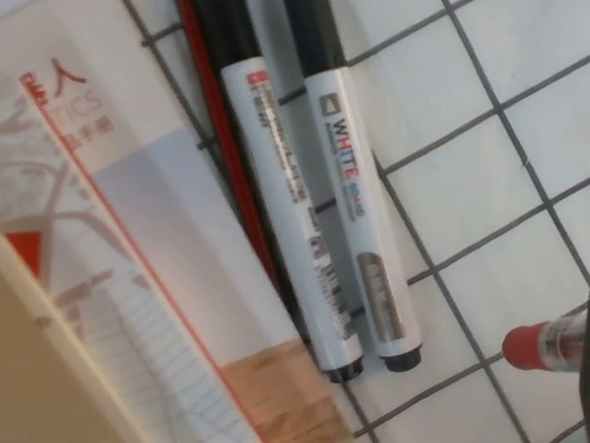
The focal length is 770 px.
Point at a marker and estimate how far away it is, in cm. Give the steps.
Location: (340, 131)
Endpoints: (329, 171), (373, 159)
Span in the image = sqrt((373 - 329)^2 + (171 - 159)^2) = 46 px
True span ≈ 1.5 cm
Distance = focal length * true span / span in the image = 770 * 1.5 / 46 = 25.1 cm
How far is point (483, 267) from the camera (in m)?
0.28
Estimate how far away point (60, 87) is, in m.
0.25
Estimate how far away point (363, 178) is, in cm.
25.6
